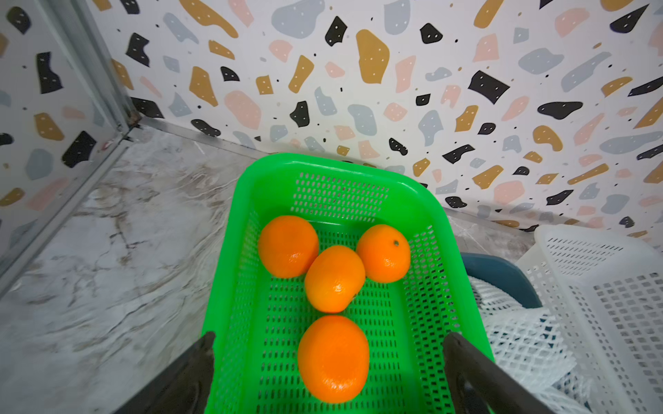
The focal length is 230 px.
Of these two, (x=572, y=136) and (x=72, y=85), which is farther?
(x=572, y=136)

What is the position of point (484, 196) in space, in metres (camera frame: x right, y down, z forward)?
(0.303, -0.033, 0.447)

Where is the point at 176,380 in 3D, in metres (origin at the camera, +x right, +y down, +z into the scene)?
(-0.046, 0.047, 0.071)

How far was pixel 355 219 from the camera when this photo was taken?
0.352 metres

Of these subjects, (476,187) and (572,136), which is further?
(476,187)

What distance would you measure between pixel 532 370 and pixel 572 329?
74 millimetres

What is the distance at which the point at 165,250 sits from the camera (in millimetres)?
289

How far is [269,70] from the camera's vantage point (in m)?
0.312

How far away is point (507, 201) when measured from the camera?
451mm

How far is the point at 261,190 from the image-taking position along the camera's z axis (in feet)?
0.901

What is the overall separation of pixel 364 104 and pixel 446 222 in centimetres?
18.8

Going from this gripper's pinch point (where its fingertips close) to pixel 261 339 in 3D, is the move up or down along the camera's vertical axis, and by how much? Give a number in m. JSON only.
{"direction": "down", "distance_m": 0.081}

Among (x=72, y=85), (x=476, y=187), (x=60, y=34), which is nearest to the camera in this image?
(x=60, y=34)

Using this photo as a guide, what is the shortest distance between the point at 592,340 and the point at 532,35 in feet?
1.034

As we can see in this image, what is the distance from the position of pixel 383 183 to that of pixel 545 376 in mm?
255

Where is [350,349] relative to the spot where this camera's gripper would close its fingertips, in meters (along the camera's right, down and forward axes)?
(0.022, 0.073, 0.133)

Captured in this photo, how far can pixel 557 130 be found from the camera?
1.088ft

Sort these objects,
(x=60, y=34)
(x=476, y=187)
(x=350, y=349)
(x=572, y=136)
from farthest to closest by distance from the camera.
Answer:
(x=476, y=187)
(x=572, y=136)
(x=60, y=34)
(x=350, y=349)

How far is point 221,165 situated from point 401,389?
38.1cm

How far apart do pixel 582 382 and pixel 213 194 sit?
0.496 meters

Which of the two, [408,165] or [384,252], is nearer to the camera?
[384,252]

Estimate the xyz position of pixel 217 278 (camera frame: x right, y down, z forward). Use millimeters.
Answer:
(-95, 51, 199)

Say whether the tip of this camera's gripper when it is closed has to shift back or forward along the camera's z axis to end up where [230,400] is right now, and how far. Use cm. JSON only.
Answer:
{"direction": "forward", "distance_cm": 11.1}

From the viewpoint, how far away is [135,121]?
38.7cm

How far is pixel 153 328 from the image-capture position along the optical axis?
24.8cm

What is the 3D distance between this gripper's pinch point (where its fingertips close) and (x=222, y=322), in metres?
0.129

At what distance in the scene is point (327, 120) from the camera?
0.358m
